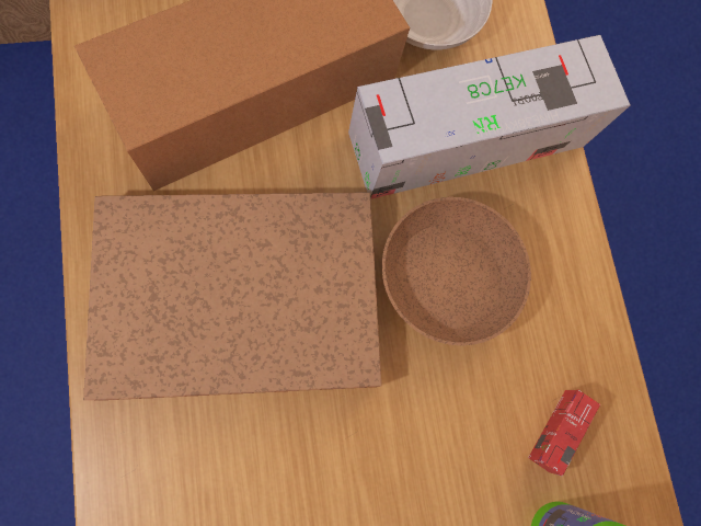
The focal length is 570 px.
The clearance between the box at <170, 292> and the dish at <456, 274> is 0.6 centimetres.
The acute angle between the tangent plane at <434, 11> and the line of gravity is 90°.
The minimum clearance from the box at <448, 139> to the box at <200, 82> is 2.8 centimetres.
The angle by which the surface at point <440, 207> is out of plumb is 24°.
